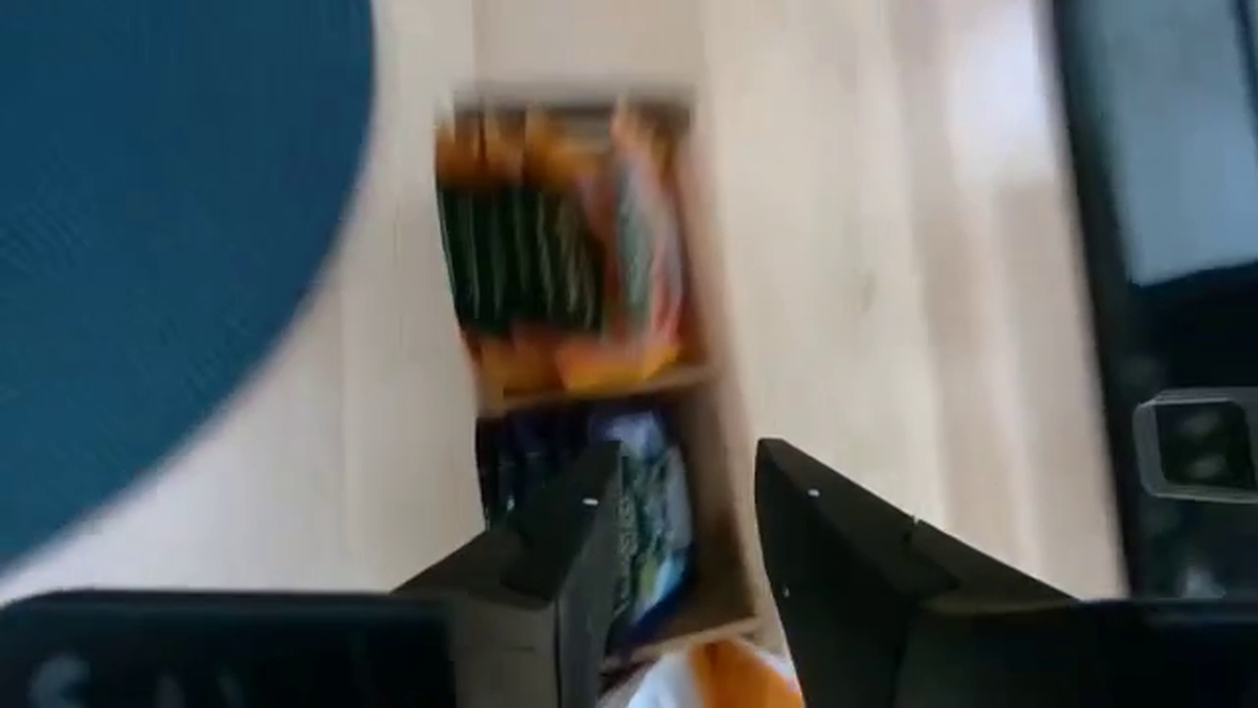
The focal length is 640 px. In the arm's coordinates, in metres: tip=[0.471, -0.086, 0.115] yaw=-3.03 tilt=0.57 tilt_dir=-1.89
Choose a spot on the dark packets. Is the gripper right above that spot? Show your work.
Dark packets: at (639, 492)
Spot straight below the gripper: (578, 469)
Error right in the image ≈ 0.009 m
Error up in the image ≈ -0.007 m
Image right, in the arm's axes = (cos(yaw), sin(yaw)) = (cos(-3.03), sin(-3.03)) = (-0.994, -0.111)
Image up, in the arm's axes = (-sin(yaw), cos(yaw)) = (0.111, -0.994)
Move = error right × image right + error up × image up = 0.009 × (-0.994, -0.111) + (-0.007) × (0.111, -0.994) = (-0.010, 0.006) m
Target = tip + move = (0.471, -0.086) + (-0.010, 0.006) = (0.461, -0.080) m
Length of the move = √((-0.010)² + 0.006²) = 0.012 m
Lined up (within 0.02 m)? 0.012 < 0.02, so yes
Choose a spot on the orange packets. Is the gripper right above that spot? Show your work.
Orange packets: at (561, 246)
Spot straight below the gripper: (578, 469)
Error right in the image ≈ -0.017 m
Error up in the image ≈ 0.056 m
Image right, in the arm's axes = (cos(yaw), sin(yaw)) = (cos(-3.03), sin(-3.03)) = (-0.994, -0.111)
Image up, in the arm's axes = (-sin(yaw), cos(yaw)) = (0.111, -0.994)
Move = error right × image right + error up × image up = -0.017 × (-0.994, -0.111) + 0.056 × (0.111, -0.994) = (0.023, -0.054) m
Target = tip + move = (0.471, -0.086) + (0.023, -0.054) = (0.494, -0.140) m
Length of the move = √(0.023² + (-0.054)²) = 0.059 m
Lined up (within 0.02 m)? 0.059 ≥ 0.02, so no
